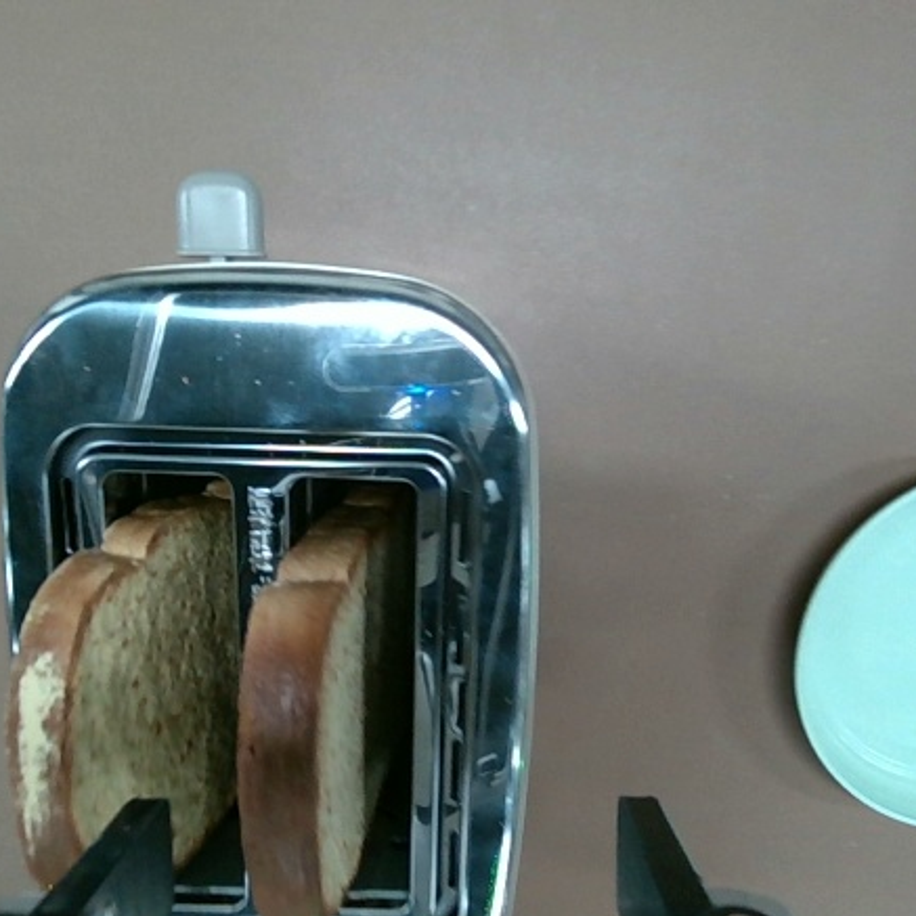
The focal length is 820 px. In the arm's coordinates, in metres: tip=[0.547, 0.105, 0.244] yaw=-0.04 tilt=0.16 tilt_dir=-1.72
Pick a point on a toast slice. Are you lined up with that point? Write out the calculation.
Toast slice: at (325, 675)
Spot straight below the gripper: (415, 661)
Gap right in the image ~ -0.020 m
Gap up in the image ~ 0.013 m
Image right, in the arm's axes = (cos(yaw), sin(yaw)) = (cos(-0.04), sin(-0.04)) = (0.999, -0.040)
Image up, in the arm's axes = (-sin(yaw), cos(yaw)) = (0.040, 0.999)
Move = gap right * image right + gap up * image up = -0.020 * (0.999, -0.040) + 0.013 * (0.040, 0.999) = (-0.019, 0.014) m
Goal = tip + move = (0.547, 0.105) + (-0.019, 0.014) = (0.528, 0.119) m
Distance to move = sqrt((-0.019)**2 + 0.014**2) = 0.024 m
Lined up (within 0.02 m)? 0.024 >= 0.02, so no
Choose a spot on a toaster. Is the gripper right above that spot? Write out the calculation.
Toaster: at (284, 382)
Spot straight below the gripper: (415, 661)
Gap right in the image ~ -0.032 m
Gap up in the image ~ 0.081 m
Image right, in the arm's axes = (cos(yaw), sin(yaw)) = (cos(-0.04), sin(-0.04)) = (0.999, -0.040)
Image up, in the arm's axes = (-sin(yaw), cos(yaw)) = (0.040, 0.999)
Move = gap right * image right + gap up * image up = -0.032 * (0.999, -0.040) + 0.081 * (0.040, 0.999) = (-0.029, 0.082) m
Goal = tip + move = (0.547, 0.105) + (-0.029, 0.082) = (0.518, 0.187) m
Distance to move = sqrt((-0.029)**2 + 0.082**2) = 0.087 m
Lined up (within 0.02 m)? 0.087 >= 0.02, so no
